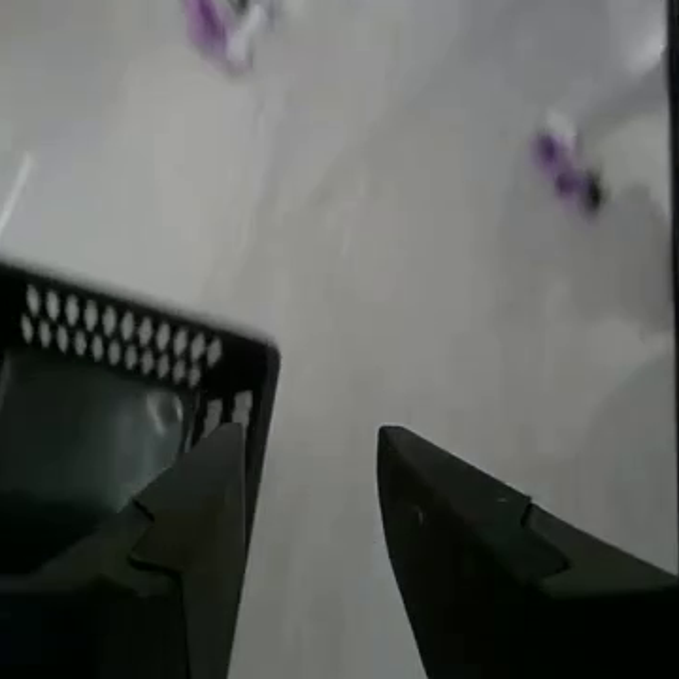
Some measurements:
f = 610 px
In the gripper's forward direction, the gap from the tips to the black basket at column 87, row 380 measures 13.5 cm.
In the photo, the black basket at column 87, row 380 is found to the left of the gripper.
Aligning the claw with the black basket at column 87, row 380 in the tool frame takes 8.1 cm left and 4.4 cm down.
